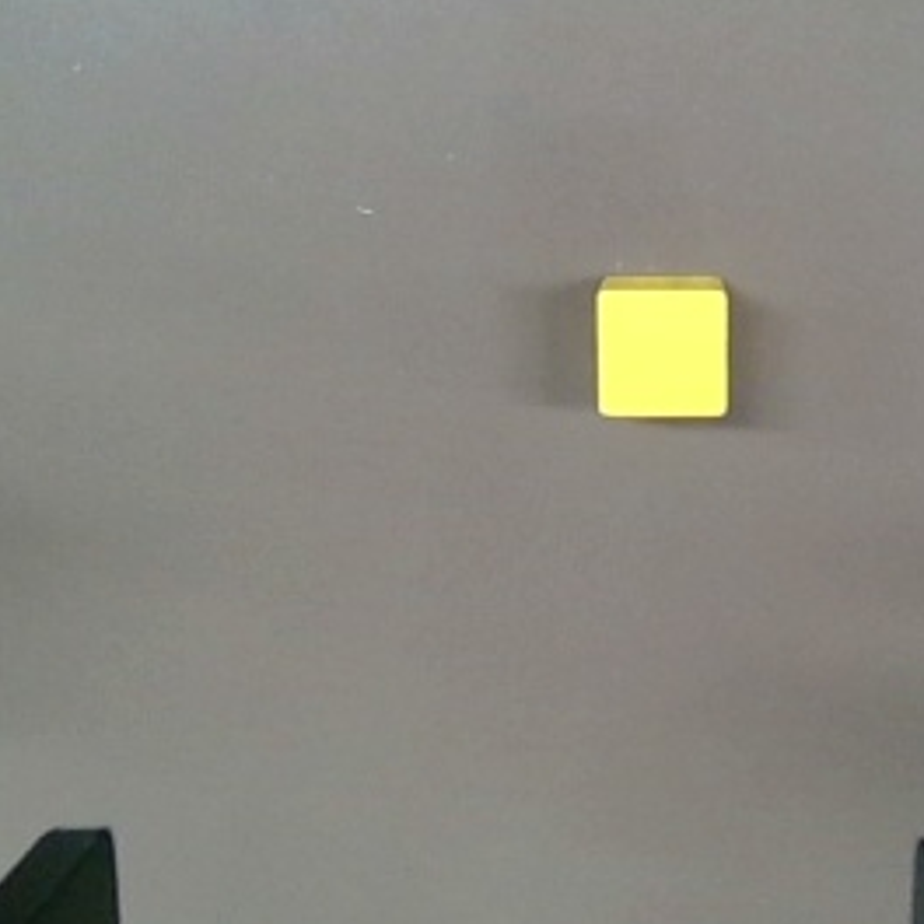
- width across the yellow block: 5 cm
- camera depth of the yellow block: 52 cm
